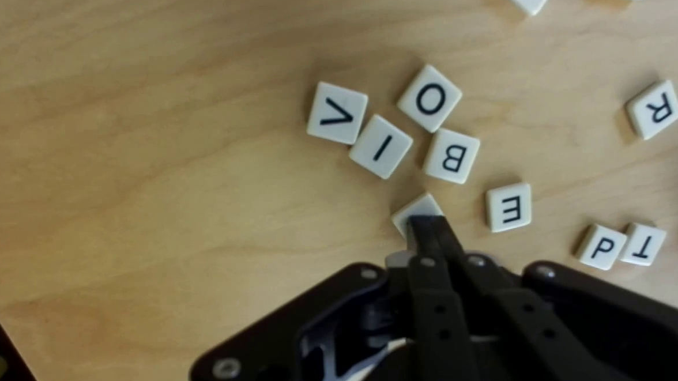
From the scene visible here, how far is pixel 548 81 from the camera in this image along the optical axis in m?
0.163

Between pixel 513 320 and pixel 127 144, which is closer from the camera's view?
pixel 513 320

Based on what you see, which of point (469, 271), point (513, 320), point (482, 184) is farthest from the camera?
point (482, 184)

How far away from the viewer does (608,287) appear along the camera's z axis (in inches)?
4.37

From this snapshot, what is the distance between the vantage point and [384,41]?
148 mm

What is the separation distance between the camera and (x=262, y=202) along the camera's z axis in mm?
160

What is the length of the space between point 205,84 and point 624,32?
15.9 centimetres

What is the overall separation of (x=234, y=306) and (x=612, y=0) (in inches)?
7.43

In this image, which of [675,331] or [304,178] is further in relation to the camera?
[304,178]

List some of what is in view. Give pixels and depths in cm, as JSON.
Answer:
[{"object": "wooden table", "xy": [154, 212], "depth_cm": 15.5}, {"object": "tile", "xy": [415, 208], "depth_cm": 17.0}]

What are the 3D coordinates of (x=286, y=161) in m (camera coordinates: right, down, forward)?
(-0.019, -0.011, 0.156)

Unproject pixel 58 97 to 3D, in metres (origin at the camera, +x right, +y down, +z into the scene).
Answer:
(-0.089, -0.030, 0.138)

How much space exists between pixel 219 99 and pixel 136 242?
0.202 ft

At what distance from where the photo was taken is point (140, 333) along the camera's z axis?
0.559ft

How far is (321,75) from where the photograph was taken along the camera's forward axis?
14.9 cm

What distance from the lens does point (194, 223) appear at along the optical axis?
0.159 meters

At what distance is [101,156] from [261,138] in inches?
2.10

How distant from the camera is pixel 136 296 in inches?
6.50
